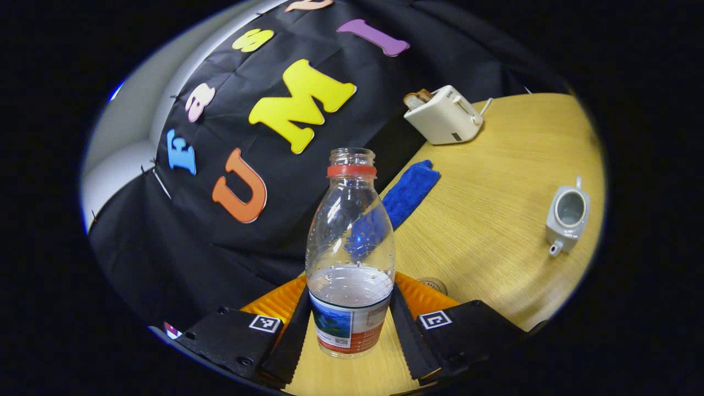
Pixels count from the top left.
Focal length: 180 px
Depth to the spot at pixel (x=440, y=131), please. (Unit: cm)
42.4 cm

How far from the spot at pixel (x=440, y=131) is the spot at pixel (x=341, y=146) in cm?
31.3 cm

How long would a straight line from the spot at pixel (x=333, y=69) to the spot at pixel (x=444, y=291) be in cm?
72.3 cm

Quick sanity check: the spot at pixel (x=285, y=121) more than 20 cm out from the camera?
yes

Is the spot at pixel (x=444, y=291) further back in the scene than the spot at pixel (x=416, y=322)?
yes

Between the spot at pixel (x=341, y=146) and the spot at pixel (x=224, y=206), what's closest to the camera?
the spot at pixel (x=341, y=146)

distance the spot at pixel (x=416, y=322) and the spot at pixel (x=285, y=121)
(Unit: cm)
63.0 cm

